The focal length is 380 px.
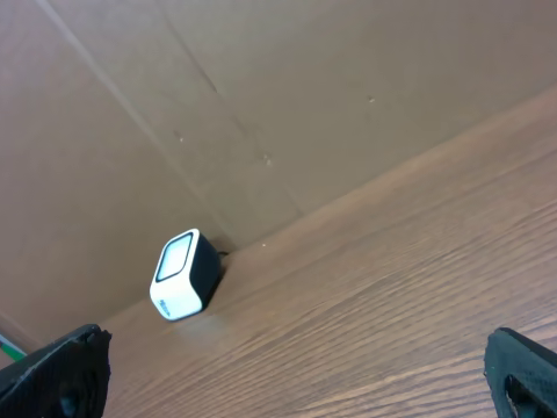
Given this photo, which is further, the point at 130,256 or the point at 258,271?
the point at 130,256

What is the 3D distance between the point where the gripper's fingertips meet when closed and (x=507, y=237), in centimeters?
31.7

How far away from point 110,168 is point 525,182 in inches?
25.12

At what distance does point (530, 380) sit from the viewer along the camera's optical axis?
73 millimetres

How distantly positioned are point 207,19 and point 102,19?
15.7 cm

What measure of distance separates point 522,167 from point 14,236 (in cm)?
91.2

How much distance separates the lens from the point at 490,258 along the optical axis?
1.080ft

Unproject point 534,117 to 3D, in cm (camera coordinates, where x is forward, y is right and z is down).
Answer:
(47.1, 33.9, -12.1)

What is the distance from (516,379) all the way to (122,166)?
0.694m

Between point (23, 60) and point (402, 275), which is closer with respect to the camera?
point (402, 275)

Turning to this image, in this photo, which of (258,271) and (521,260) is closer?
(521,260)

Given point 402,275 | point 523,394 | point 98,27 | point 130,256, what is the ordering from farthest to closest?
point 130,256 → point 98,27 → point 402,275 → point 523,394

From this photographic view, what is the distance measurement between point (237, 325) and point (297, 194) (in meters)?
0.250

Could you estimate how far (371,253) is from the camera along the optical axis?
1.462ft

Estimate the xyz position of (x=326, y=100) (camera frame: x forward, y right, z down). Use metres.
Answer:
(0.569, 0.074, -0.165)

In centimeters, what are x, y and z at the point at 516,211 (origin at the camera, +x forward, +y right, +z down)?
(35.3, 23.5, 0.3)

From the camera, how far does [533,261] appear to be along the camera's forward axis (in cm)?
29.7

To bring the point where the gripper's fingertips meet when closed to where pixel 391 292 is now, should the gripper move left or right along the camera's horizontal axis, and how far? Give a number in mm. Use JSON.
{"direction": "right", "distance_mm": 107}

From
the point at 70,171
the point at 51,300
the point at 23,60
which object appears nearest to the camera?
the point at 23,60

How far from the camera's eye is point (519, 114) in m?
0.499

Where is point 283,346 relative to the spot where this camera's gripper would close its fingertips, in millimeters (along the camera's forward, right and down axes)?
(311, -1, 113)

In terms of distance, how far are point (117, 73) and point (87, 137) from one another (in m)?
0.132

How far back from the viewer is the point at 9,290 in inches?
34.91

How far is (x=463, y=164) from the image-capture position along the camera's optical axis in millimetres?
485

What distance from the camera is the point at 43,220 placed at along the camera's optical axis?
2.527ft

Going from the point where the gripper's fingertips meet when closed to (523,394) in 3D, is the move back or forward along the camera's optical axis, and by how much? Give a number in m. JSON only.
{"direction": "back", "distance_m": 0.018}

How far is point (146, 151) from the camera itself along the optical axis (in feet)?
2.162
